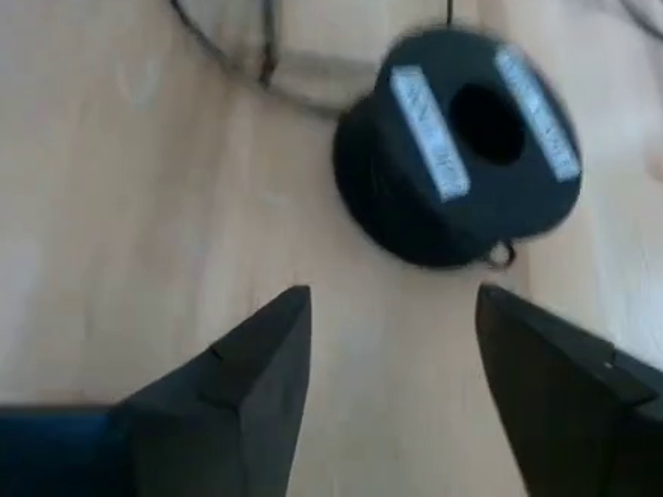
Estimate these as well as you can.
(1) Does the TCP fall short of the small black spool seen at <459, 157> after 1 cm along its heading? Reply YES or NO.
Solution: YES
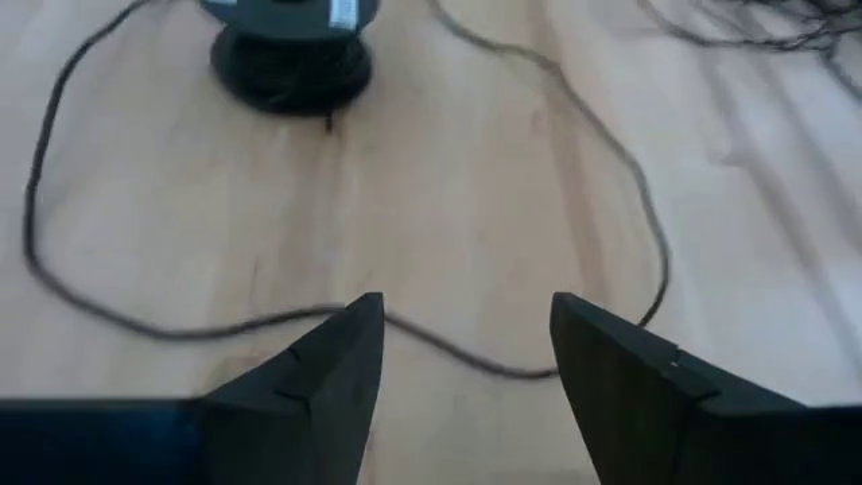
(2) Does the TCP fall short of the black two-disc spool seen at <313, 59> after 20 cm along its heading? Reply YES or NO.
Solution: NO
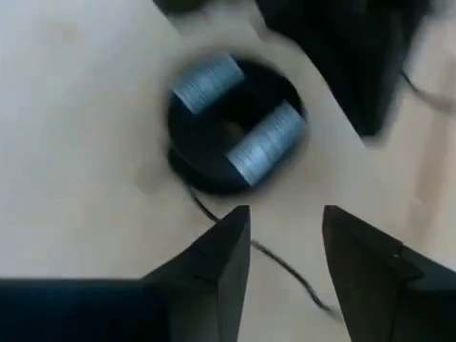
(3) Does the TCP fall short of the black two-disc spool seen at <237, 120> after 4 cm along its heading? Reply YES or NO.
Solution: YES
